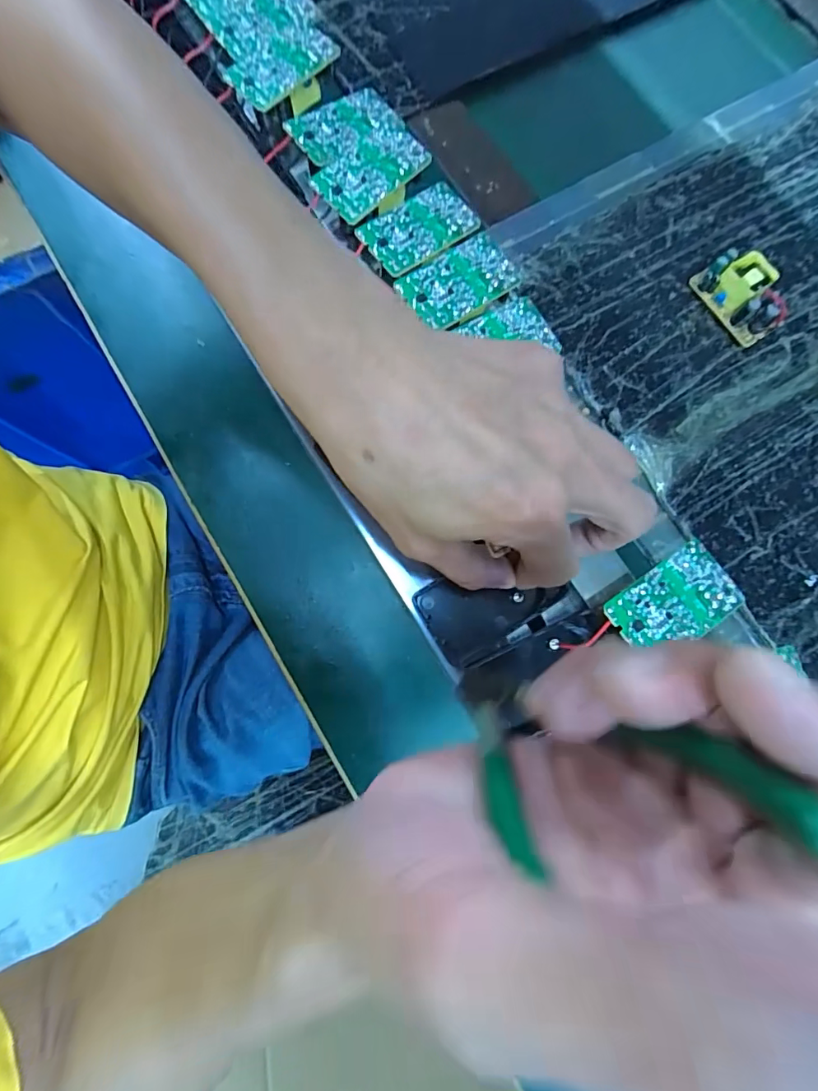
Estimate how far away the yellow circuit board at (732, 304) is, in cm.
33.0
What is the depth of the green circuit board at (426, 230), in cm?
26.7
